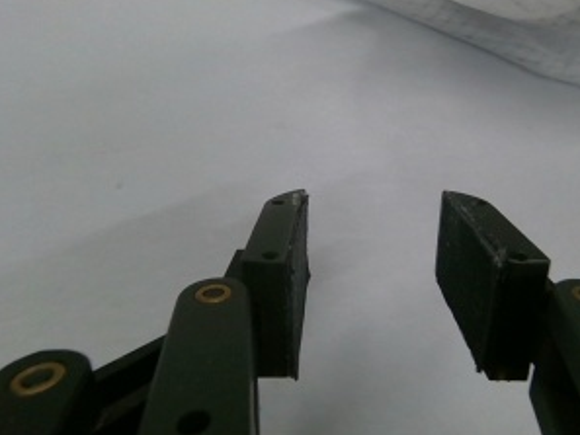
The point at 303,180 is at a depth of 0.150 m.
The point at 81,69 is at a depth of 0.152 m.
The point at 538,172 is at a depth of 0.173 m.
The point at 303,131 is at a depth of 0.158 m.
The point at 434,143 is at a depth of 0.168 m.
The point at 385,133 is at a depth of 0.165 m.
